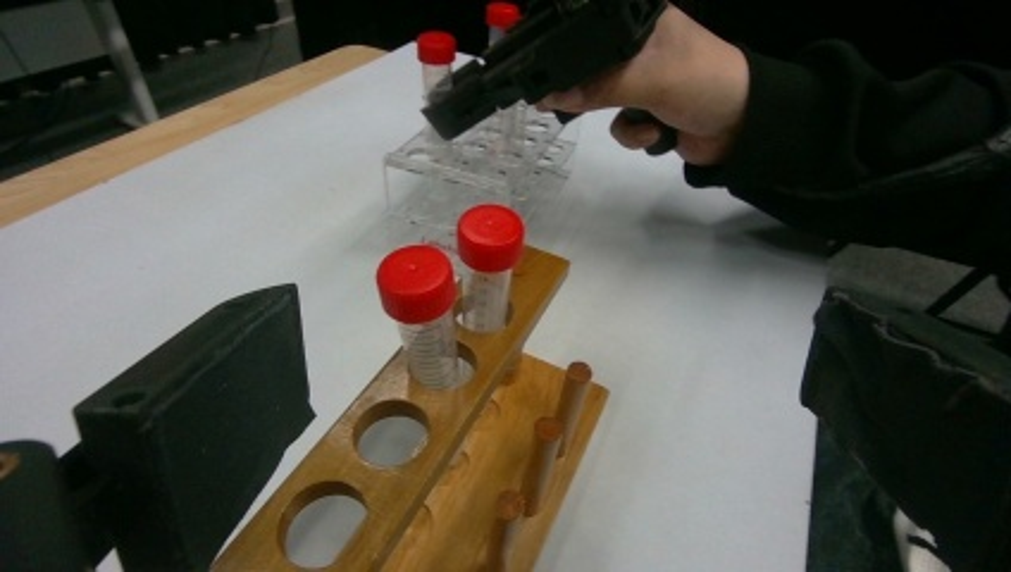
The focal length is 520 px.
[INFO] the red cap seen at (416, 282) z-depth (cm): 13.6
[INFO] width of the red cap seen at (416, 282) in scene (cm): 2.0
